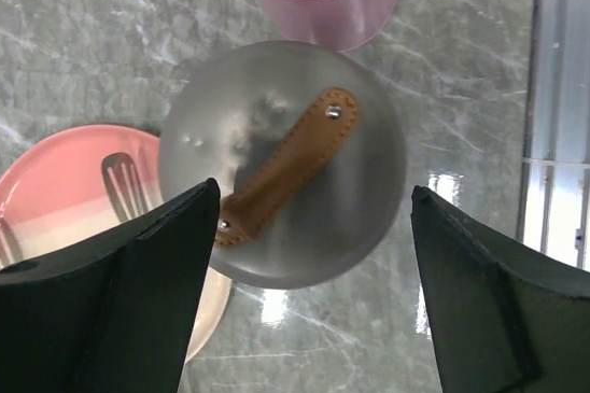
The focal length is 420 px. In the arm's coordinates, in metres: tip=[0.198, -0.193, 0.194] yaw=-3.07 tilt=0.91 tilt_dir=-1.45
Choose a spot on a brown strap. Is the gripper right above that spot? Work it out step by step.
Brown strap: pixel (290, 163)
Going straight down, the gripper lands at: (319, 189)
Gap right in the image ≈ -0.011 m
Gap up in the image ≈ 0.010 m
Image right, in the arm's axes = (cos(yaw), sin(yaw)) = (cos(-3.07), sin(-3.07)) = (-0.997, -0.072)
Image up, in the arm's axes = (-sin(yaw), cos(yaw)) = (0.072, -0.997)
Move = gap right · image right + gap up · image up = -0.011 · (-0.997, -0.072) + 0.010 · (0.072, -0.997) = (0.012, -0.009) m
Goal = tip + move = (0.198, -0.193) + (0.012, -0.009) = (0.210, -0.202) m
Distance to move = √(0.012² + (-0.009)²) = 0.015 m
Lined up (within 0.02 m)? 0.015 < 0.02, so yes
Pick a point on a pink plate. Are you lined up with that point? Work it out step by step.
Pink plate: pixel (54, 183)
Going straight down, the gripper lands at: (319, 189)
Gap right in the image ≈ -0.230 m
Gap up in the image ≈ -0.013 m
Image right, in the arm's axes = (cos(yaw), sin(yaw)) = (cos(-3.07), sin(-3.07)) = (-0.997, -0.072)
Image up, in the arm's axes = (-sin(yaw), cos(yaw)) = (0.072, -0.997)
Move = gap right · image right + gap up · image up = -0.230 · (-0.997, -0.072) + (-0.013) · (0.072, -0.997) = (0.228, 0.030) m
Goal = tip + move = (0.198, -0.193) + (0.228, 0.030) = (0.426, -0.163) m
Distance to move = √(0.228² + 0.030²) = 0.230 m
Lined up (within 0.02 m)? 0.230 ≥ 0.02, so no
